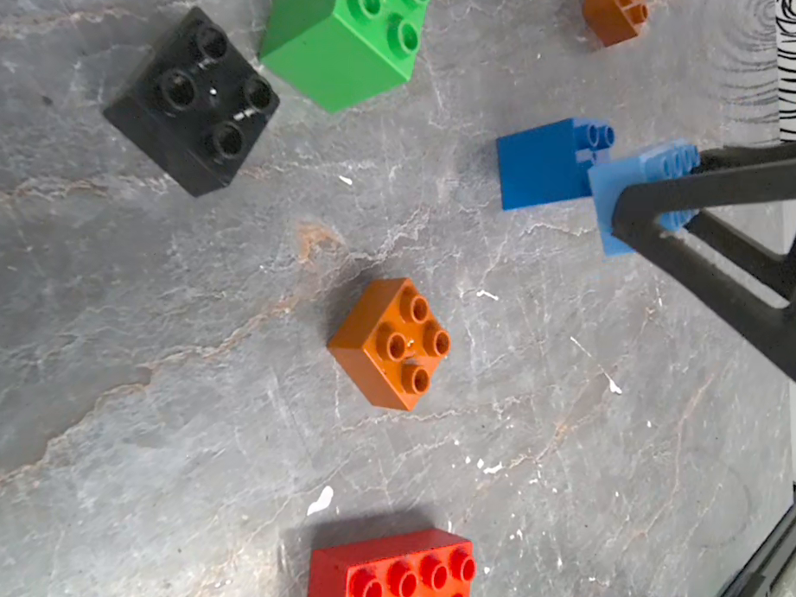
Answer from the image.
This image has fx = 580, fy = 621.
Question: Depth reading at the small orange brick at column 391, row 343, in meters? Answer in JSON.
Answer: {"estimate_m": 0.194}

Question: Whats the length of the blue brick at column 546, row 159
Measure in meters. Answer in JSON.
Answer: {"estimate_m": 0.046}

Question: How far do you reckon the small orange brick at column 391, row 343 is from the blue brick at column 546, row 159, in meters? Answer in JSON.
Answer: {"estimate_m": 0.115}

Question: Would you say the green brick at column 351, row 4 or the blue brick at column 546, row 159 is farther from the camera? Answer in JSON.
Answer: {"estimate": "blue brick"}

